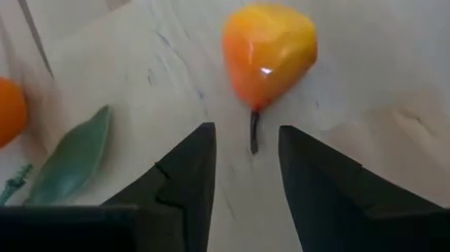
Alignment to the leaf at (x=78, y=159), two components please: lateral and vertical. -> left: 6.3 cm, down: 1.7 cm
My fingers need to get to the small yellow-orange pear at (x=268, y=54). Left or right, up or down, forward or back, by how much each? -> right: 0.5 cm, up: 2.8 cm, forward: 0.1 cm
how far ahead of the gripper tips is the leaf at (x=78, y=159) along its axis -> ~1.3 cm
